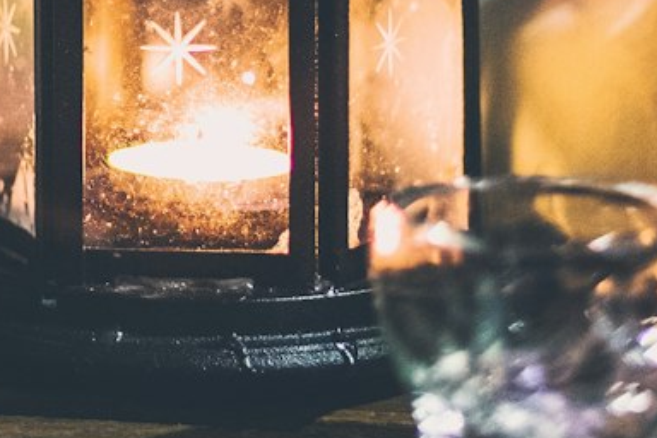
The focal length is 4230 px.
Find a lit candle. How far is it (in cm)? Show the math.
Location: (204, 154)
Edges: (110, 156), (286, 154)
Apparent size = √((286 - 110)² + (156 - 154)²) = 176 px
Actual size ≈ 3.5 cm
Depth = focal length × actual size / apparent size = 4230 × 3.5 / 176 = 84.1 cm
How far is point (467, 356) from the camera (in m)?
0.754
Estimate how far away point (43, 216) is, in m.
0.830
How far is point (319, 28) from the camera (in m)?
0.811
